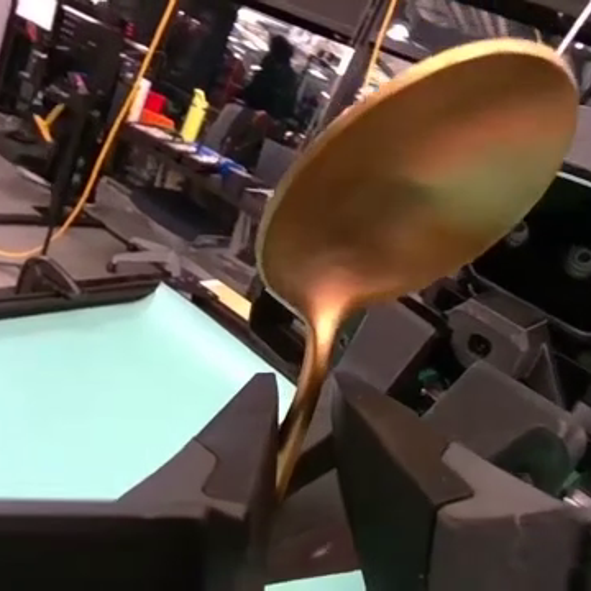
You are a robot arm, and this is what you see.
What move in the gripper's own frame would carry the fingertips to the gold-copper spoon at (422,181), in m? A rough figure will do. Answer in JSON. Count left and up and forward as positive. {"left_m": -0.02, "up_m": 0.04, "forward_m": 0.01}
